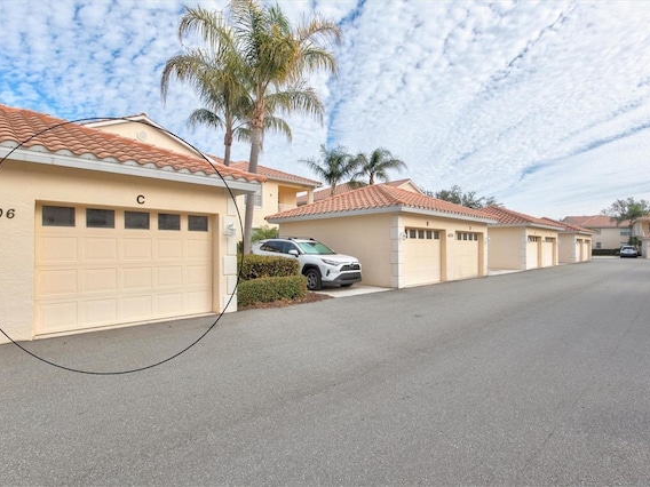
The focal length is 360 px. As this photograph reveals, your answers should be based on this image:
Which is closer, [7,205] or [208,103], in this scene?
[7,205]

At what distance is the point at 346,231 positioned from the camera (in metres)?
14.3

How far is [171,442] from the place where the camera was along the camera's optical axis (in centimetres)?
287

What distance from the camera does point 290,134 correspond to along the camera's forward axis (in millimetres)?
13992

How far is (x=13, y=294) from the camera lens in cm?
559

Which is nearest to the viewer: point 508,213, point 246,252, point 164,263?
point 164,263

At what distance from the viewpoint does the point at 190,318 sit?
748cm

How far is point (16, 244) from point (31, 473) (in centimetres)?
445

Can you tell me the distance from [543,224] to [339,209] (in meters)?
17.8

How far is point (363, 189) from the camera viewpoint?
57.5 feet

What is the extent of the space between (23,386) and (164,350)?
1.64 m

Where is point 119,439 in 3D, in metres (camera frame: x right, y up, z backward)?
(-1.65, -1.57, -2.92)

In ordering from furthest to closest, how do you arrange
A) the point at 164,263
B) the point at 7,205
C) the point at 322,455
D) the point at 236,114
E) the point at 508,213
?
1. the point at 508,213
2. the point at 236,114
3. the point at 164,263
4. the point at 7,205
5. the point at 322,455

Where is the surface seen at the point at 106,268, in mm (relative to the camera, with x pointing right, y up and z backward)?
(-3925, -443, -6546)

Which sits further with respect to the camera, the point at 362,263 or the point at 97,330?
the point at 362,263

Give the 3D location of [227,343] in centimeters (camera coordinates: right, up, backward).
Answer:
(-154, -158, -572)

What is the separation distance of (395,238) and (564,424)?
9774mm

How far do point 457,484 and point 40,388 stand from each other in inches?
166

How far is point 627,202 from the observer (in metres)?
54.4

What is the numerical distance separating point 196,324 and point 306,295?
369cm

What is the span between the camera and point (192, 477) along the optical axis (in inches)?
96.6

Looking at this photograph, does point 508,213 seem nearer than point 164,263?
No

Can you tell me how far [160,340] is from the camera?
5.82 metres
